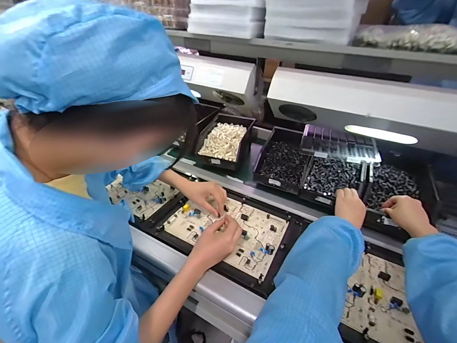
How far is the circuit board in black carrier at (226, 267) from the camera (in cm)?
60.8
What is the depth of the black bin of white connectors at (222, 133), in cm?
84.2
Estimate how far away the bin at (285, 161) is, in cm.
75.5
